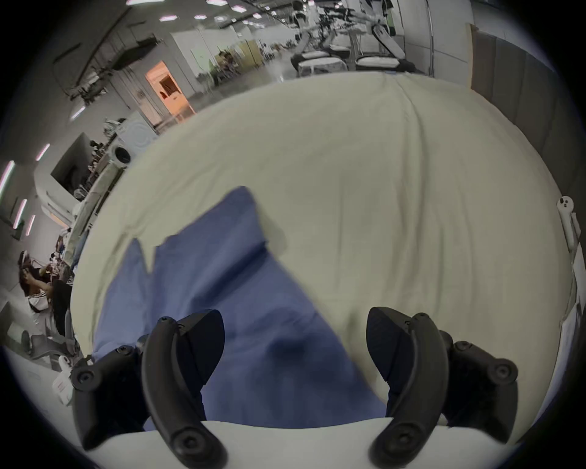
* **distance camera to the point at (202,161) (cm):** 30.9
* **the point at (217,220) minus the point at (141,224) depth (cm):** -7.4
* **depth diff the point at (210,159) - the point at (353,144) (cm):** 8.5
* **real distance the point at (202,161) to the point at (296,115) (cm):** 21.8
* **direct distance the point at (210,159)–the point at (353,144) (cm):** 26.5
